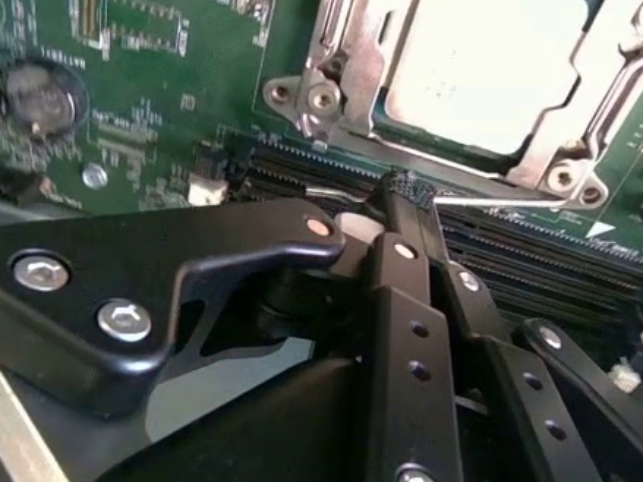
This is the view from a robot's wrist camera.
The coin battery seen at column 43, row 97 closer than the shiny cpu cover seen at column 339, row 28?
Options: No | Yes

No

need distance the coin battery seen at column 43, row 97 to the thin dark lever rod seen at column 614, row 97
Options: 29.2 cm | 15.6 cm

15.6 cm

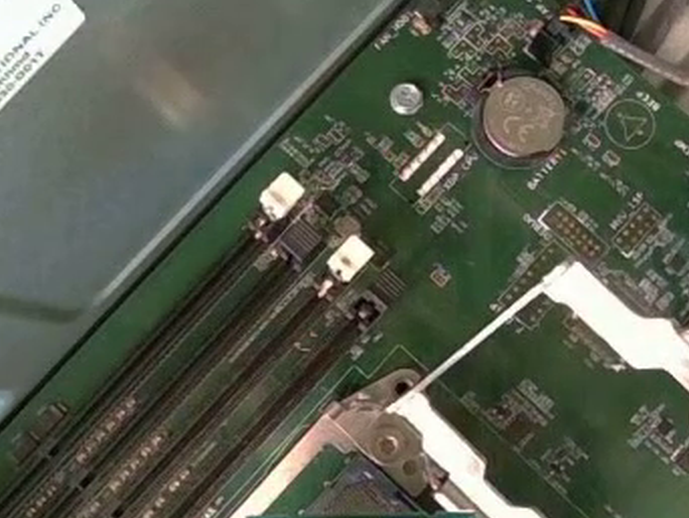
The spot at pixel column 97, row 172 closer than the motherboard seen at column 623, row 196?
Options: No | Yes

Yes

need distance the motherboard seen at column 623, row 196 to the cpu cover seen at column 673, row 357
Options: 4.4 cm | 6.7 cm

6.7 cm

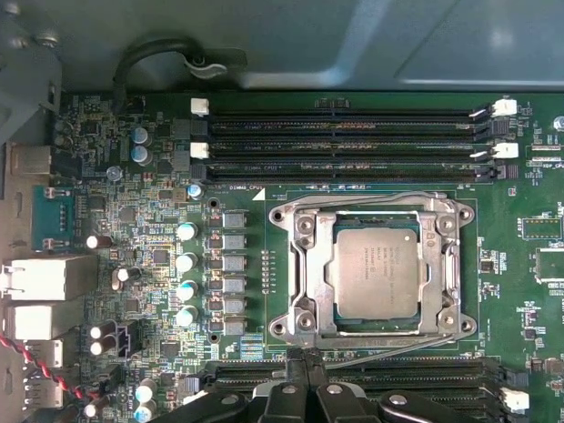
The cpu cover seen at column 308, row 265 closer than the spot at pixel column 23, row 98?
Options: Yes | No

No

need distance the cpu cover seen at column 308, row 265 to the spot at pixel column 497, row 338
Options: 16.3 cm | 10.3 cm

10.3 cm

